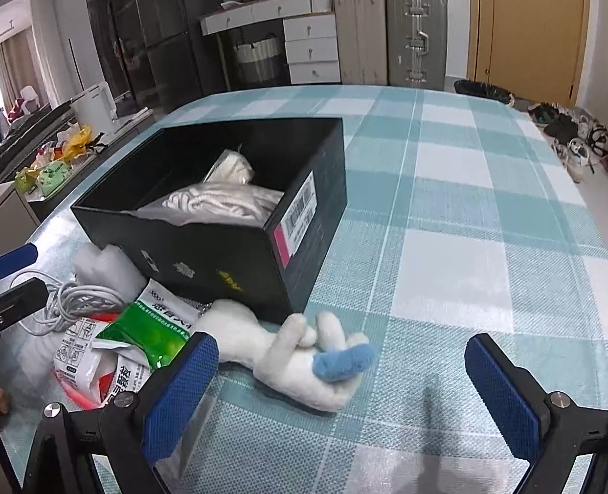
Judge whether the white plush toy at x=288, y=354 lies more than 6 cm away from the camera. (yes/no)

Yes.

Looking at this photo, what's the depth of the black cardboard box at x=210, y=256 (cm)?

From the lens, the black cardboard box at x=210, y=256 is about 14.2 cm away.

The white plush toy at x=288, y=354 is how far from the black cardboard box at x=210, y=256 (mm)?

The actual distance between the black cardboard box at x=210, y=256 and the white plush toy at x=288, y=354 is close to 60 mm.

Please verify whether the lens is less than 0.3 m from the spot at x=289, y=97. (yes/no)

No.

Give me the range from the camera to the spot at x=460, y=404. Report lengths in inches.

The estimated depth of the spot at x=460, y=404 from the camera is 4.5 in.

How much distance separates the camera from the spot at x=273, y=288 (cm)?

In this image, the depth of the spot at x=273, y=288 is roughly 14.4 cm.

